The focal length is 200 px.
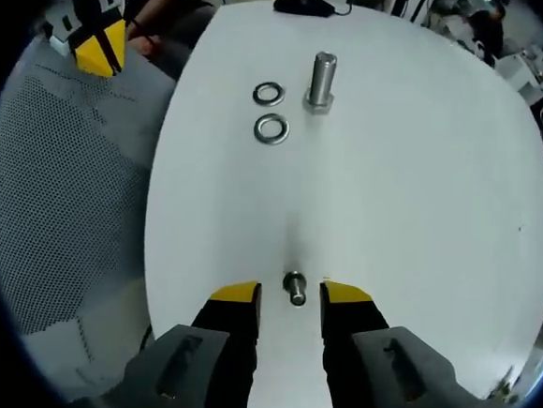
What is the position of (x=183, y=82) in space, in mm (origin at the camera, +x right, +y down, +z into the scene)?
(-127, -170, 223)

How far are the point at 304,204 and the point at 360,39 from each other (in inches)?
11.59

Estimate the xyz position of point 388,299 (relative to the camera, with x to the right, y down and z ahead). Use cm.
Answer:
(11.8, 9.9, 16.0)

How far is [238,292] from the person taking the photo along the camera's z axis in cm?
9.2

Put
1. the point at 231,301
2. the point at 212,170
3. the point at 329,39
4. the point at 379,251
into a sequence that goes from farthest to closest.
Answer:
the point at 329,39 → the point at 212,170 → the point at 379,251 → the point at 231,301

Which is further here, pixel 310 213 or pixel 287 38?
pixel 287 38

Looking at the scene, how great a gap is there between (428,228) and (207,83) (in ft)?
1.058

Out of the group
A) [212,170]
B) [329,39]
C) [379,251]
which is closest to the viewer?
[379,251]

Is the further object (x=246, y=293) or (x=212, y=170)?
(x=212, y=170)

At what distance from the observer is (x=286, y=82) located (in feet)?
0.678

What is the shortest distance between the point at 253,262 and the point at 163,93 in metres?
0.247

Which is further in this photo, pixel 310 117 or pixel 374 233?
pixel 310 117

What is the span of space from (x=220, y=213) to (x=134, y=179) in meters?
0.129

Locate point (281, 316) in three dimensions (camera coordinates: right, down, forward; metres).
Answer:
(0.008, 0.106, 0.166)

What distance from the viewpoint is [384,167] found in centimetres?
18.1

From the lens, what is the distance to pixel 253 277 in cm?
17.4

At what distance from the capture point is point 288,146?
7.56 inches

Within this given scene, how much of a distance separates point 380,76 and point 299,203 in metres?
0.215

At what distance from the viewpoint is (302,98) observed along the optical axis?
0.201 meters

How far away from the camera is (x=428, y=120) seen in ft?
0.612

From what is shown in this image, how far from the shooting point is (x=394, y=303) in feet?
0.518

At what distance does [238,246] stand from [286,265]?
0.048m

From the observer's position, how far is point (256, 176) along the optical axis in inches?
7.45
